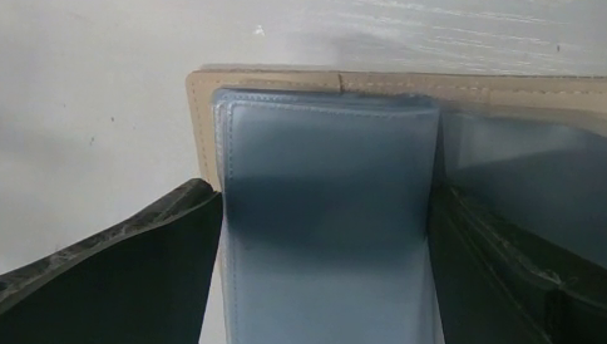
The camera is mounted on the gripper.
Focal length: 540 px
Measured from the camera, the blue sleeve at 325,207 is 15.5 cm away.
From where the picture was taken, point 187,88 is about 19.2 cm away.
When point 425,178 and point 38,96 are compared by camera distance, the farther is point 38,96.
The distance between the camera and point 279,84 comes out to 17.1 cm.
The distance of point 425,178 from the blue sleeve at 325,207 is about 2.9 cm.
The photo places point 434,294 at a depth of 16.2 cm.
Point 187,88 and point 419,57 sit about 8.7 cm from each other.
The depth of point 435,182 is 15.0 cm.
